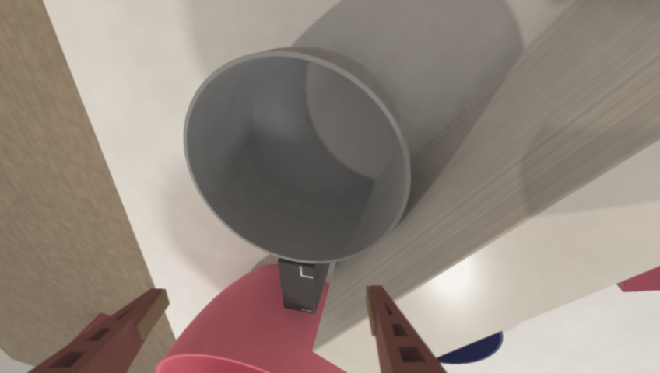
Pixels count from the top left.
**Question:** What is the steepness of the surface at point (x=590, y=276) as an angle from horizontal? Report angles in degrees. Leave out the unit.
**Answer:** 0

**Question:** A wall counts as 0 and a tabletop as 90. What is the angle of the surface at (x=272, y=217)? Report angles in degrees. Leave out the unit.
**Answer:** 4

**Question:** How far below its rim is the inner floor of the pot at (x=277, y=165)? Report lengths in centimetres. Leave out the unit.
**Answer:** 8.1

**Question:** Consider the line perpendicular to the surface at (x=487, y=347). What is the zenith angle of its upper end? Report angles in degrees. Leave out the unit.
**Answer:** 88

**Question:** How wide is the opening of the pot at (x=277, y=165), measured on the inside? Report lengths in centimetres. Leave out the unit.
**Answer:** 14.4

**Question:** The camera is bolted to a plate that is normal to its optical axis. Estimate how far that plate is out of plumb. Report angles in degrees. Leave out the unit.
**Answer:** 57

